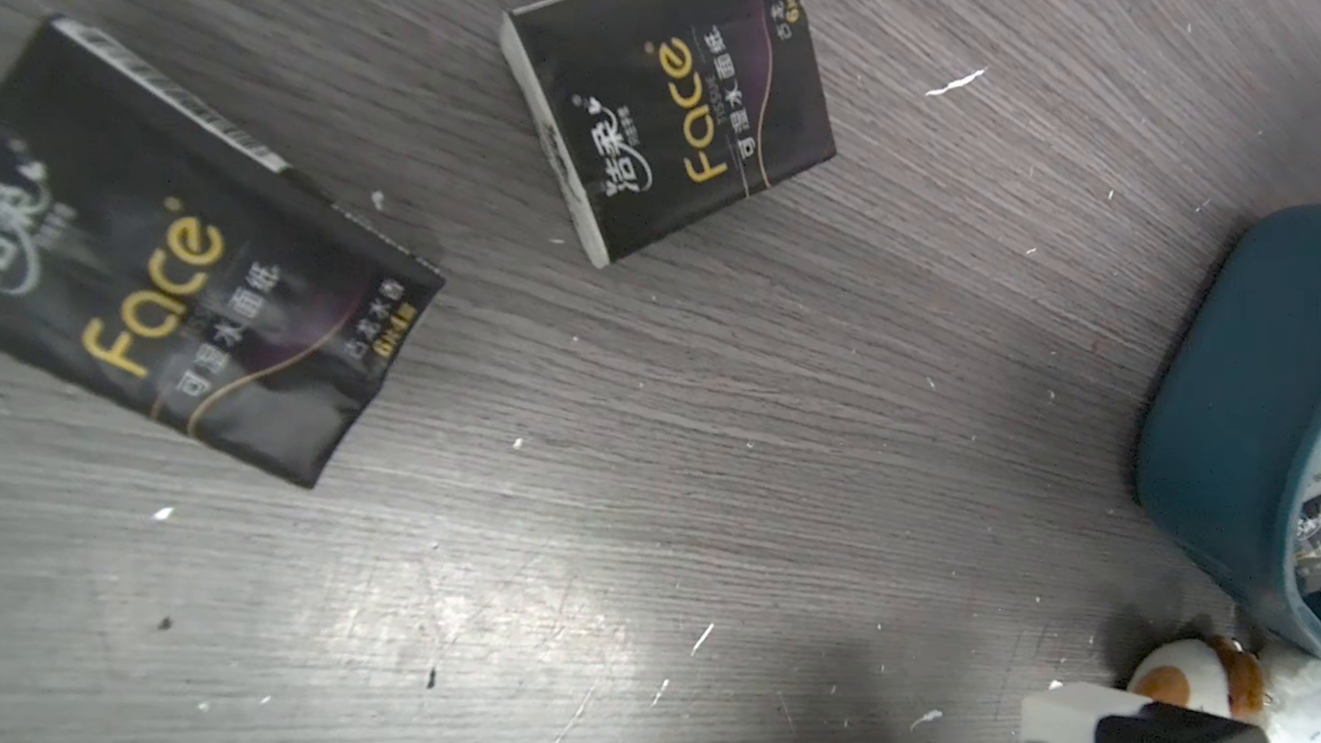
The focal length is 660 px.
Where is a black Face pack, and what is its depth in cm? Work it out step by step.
Position in the image: (114, 240)
Opposite edges: (86, 386), (249, 136)
Size in the image = sqrt((249 - 86)**2 + (386 - 136)**2) = 298 px
Actual size ~ 4.5 cm
Distance from the camera = focal length * actual size / size in the image = 660 * 4.5 / 298 = 10.0 cm
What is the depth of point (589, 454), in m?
0.167
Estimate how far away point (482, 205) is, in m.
0.144
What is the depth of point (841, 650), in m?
0.224
